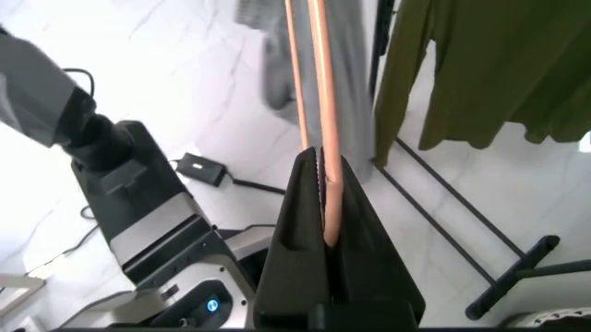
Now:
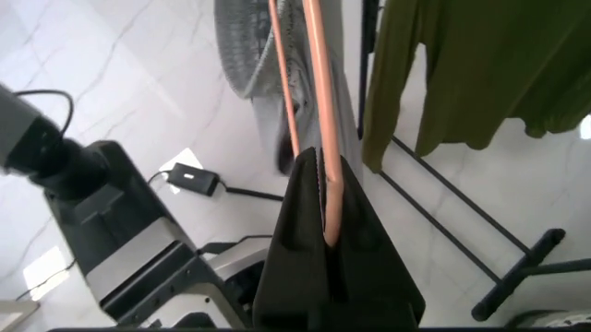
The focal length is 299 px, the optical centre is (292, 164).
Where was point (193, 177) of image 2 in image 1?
[201, 167]
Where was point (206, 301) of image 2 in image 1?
[221, 270]
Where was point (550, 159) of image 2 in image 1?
[549, 168]
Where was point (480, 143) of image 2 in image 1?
[482, 142]
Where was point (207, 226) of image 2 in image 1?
[213, 214]
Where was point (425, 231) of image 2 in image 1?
[424, 231]
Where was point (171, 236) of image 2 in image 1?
[190, 210]
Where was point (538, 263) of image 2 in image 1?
[533, 266]
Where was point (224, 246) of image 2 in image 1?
[231, 233]
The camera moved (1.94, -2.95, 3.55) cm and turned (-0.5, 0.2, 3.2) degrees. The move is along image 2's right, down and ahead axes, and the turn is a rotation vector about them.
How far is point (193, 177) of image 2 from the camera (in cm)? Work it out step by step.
In image 1: (201, 167)
Lens distortion: small
With the camera's turn undone = (201, 167) rotated by (0.5, -0.2, -3.2) degrees = (200, 170)
Disparity in x = 200 - 193 = 7 px, too small to triangulate
Estimated depth: about 120.6 cm
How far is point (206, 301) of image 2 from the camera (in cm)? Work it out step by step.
In image 1: (221, 270)
Lens distortion: small
With the camera's turn undone = (221, 270) rotated by (0.5, -0.2, -3.2) degrees = (226, 271)
Disparity in y = 271 - 301 = -30 px
Pixels from centre = 271 - 164 = 107 px
Depth = (focal length * move down - pixels from centre * move ahead) / disparity = (299 * (-2.95) - 107 * 3.55) / (-30) = (-882.05 - 379.85) / (-30) = -1261.9 / (-30) = 42.1 cm
